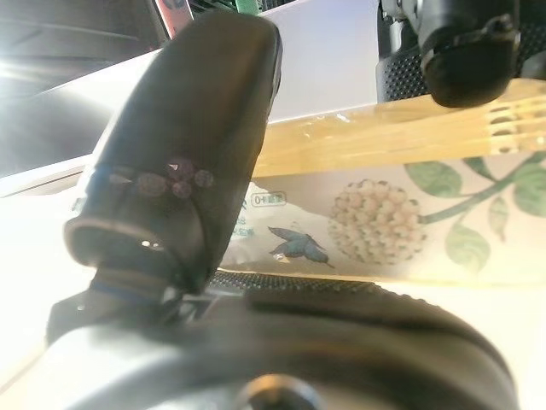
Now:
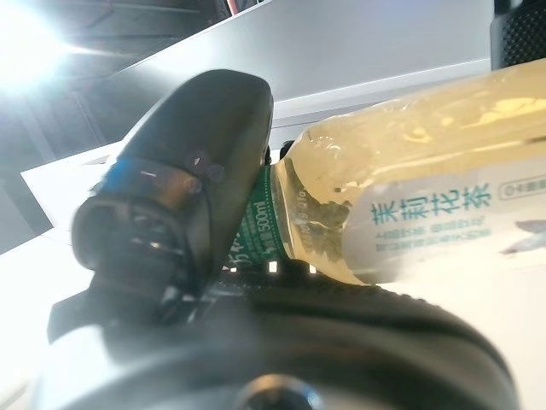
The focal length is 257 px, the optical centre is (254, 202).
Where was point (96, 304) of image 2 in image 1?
moved
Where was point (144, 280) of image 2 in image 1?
moved
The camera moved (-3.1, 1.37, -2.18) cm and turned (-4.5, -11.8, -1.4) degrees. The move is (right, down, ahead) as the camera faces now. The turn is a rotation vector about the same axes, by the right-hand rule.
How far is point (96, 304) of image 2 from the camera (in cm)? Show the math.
Same point in image 1: it moved, so can't triangulate
Depth: about 5.2 cm
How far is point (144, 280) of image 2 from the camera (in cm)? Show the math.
Same point in image 1: it moved, so can't triangulate
Depth: about 5.2 cm
